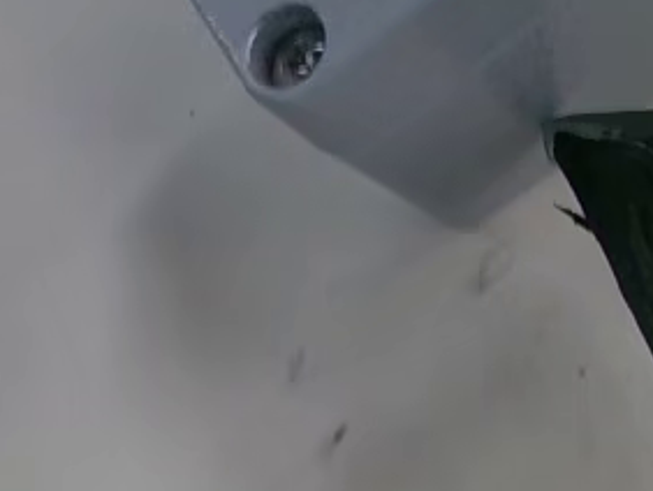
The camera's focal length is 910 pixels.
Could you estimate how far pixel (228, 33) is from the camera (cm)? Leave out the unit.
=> 8.2
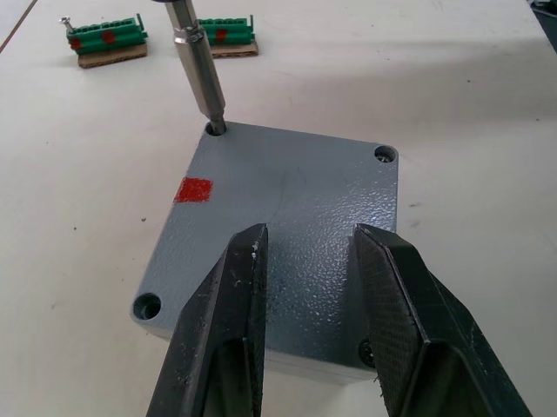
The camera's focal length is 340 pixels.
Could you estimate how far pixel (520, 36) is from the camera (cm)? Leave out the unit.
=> 24.7
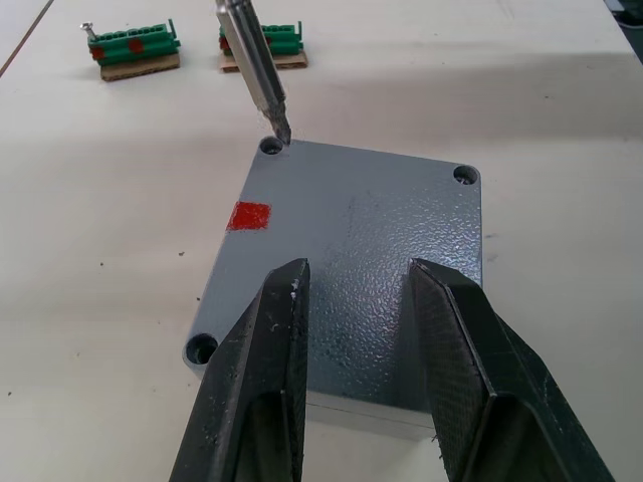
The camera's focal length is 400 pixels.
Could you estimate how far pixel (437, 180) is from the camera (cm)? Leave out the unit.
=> 12.1
